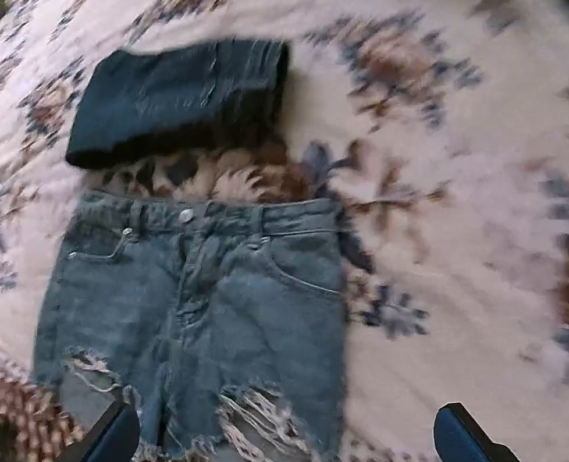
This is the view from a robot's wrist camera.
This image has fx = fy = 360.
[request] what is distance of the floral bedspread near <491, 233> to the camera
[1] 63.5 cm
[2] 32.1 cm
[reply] 2
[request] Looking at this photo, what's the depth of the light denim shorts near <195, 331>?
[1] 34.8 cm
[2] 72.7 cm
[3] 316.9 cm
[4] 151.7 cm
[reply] 1
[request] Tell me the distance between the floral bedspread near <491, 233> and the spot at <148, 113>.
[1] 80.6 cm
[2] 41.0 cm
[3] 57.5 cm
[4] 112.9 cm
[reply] 2
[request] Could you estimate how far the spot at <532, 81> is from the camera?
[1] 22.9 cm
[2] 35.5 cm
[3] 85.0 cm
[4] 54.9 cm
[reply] 2
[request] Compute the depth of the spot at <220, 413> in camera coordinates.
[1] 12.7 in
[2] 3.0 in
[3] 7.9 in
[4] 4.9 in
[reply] 1
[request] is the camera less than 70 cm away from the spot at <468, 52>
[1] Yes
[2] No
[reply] 1
